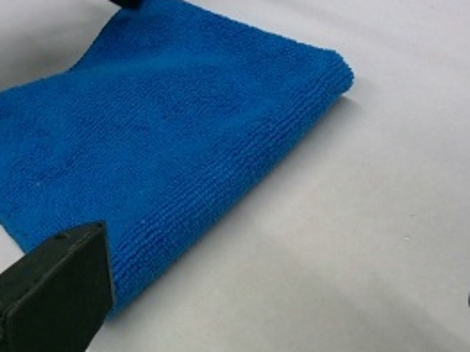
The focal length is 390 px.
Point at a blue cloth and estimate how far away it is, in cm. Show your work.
Position in the image: (133, 142)
Edge pixels: (13, 235), (238, 23)
Apparent size = √((238 - 13)² + (235 - 23)²) = 309 px
Actual size ≈ 15.2 cm
Distance from the camera = focal length × actual size / apparent size = 390 × 15.2 / 309 = 19.2 cm
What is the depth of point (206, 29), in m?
0.214
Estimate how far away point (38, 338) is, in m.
0.065
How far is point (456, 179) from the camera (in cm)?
15.3
